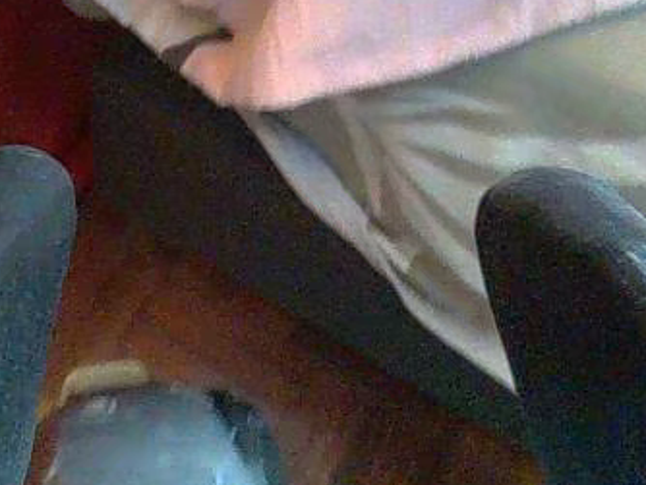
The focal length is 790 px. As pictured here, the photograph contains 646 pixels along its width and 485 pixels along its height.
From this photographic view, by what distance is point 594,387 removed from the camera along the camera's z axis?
0.081 metres

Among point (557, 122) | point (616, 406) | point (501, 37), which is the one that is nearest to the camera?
point (616, 406)

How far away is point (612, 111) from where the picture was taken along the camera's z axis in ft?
0.868

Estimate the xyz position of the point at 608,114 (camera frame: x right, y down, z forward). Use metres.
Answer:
(0.092, -0.042, 0.266)

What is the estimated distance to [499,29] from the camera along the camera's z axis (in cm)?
23.5

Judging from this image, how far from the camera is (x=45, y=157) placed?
9.5 centimetres

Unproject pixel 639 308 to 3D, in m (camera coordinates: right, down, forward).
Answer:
(0.028, 0.006, 0.075)

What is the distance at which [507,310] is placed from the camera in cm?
10.1

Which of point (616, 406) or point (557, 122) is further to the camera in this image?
point (557, 122)

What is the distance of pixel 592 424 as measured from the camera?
0.268 feet

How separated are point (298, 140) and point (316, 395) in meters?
0.278

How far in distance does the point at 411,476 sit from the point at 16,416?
549 mm

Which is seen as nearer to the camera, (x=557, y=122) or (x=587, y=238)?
(x=587, y=238)

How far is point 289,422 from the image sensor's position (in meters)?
0.584

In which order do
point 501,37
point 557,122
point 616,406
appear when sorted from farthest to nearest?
point 557,122
point 501,37
point 616,406

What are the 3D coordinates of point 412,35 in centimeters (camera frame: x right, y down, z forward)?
(2.6, -6.0, 22.7)

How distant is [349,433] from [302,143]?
0.964ft

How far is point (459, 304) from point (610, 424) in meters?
0.323

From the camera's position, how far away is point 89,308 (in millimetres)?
573

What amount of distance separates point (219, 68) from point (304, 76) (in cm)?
6.0

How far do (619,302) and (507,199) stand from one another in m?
0.026

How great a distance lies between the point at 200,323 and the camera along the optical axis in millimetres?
588

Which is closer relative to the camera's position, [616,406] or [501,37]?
[616,406]
